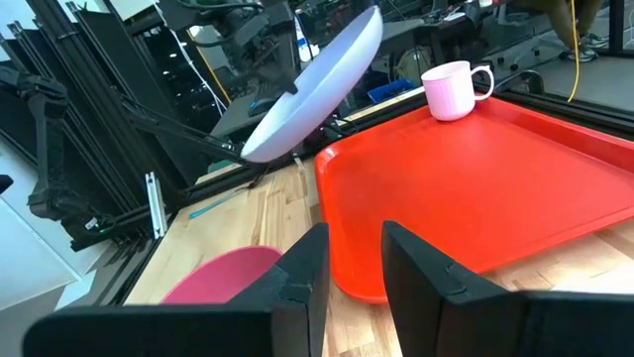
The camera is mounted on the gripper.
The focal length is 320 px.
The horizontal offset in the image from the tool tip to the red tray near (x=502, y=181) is 22 centimetres right.
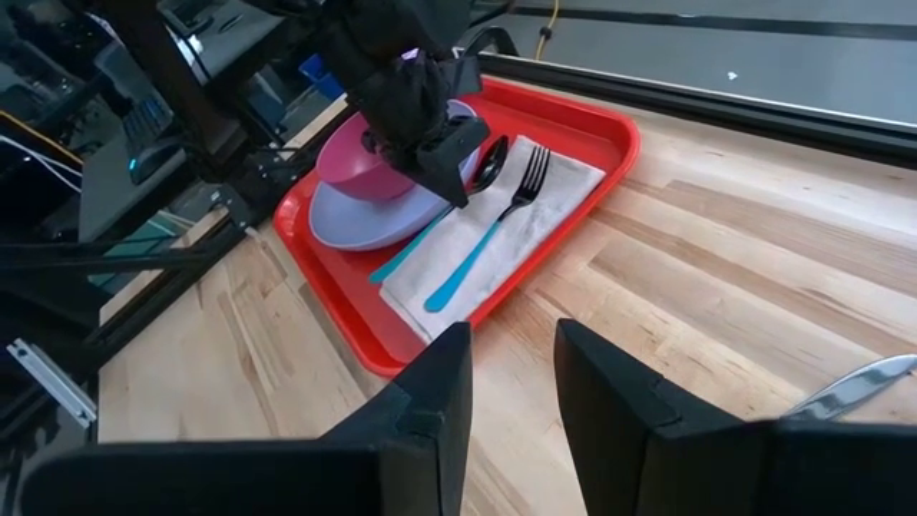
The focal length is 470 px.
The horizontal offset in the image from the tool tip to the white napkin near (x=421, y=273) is 6 centimetres left.
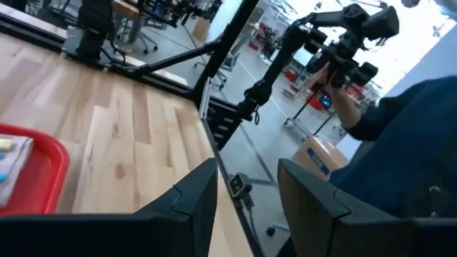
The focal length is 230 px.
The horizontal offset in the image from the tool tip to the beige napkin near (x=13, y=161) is 32 centimetres left.
